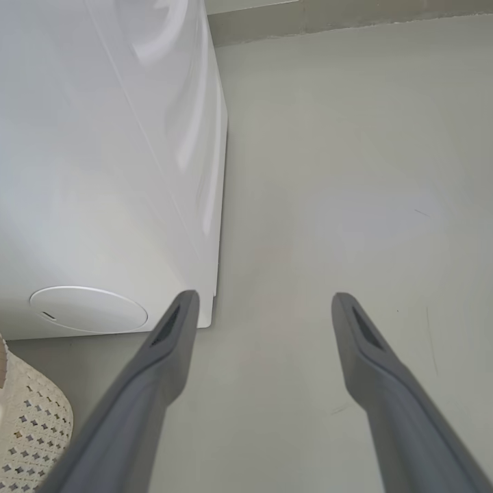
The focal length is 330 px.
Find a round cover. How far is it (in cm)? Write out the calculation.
Location: (88, 310)
Edges: (28, 300), (147, 320)
Apparent span = √((147 - 28)² + (320 - 300)²) = 121 px
Physical span ≈ 10.3 cm
Distance from the camera = focal length · physical span / apparent span = 330 · 10.3 / 121 = 28.1 cm
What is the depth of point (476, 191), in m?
0.417
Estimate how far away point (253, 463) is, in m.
0.277
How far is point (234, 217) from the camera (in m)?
0.452
